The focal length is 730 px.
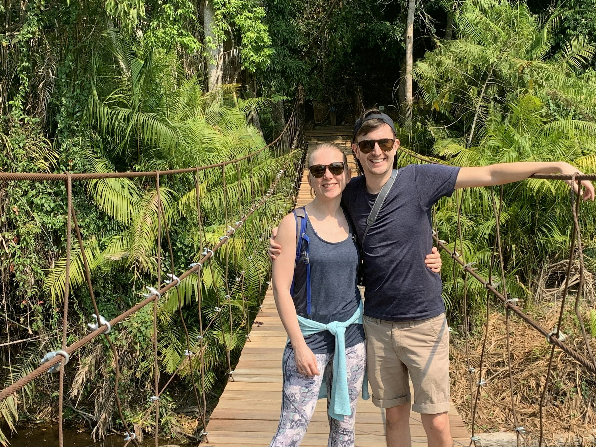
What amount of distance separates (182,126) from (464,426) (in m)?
4.43

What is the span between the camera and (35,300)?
6.85 meters

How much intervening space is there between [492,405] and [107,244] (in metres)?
3.73

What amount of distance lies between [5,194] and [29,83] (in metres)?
1.05

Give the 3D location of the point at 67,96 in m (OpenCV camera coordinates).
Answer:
(-2.09, -1.14, 6.98)

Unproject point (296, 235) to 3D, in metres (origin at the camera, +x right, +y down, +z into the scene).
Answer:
(0.00, 0.04, 2.26)

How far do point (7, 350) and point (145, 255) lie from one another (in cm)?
208

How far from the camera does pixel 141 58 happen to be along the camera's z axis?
7.70 m

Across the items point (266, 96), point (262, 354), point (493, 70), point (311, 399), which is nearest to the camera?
point (311, 399)

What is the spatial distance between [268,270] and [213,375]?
3.95 feet

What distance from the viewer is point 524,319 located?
2581mm

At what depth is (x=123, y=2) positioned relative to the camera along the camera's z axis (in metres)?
6.56

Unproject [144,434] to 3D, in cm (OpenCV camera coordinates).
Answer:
(-143, 198, 684)

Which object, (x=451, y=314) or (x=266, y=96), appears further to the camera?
(x=266, y=96)

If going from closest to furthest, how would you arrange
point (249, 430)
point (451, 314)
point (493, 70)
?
point (249, 430)
point (451, 314)
point (493, 70)

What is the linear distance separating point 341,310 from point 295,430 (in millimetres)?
434

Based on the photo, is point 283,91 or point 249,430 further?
point 283,91

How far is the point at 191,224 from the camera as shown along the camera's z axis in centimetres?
703

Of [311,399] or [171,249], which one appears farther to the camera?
[171,249]

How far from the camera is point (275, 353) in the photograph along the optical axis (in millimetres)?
5035

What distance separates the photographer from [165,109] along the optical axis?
24.5 feet

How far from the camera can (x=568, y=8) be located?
40.4 feet

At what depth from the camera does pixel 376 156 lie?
7.44ft
